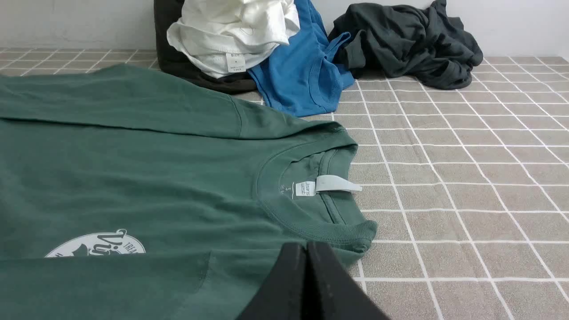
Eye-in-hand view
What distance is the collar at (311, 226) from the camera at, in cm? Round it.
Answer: 35 centimeters.
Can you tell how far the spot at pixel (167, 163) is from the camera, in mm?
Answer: 424 millimeters.
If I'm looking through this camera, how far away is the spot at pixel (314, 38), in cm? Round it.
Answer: 56 centimeters.
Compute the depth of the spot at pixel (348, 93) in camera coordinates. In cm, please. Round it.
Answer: 54 centimeters.
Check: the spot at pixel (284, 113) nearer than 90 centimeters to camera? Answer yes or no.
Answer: Yes.
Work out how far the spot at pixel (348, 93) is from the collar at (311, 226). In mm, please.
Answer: 248 millimeters.
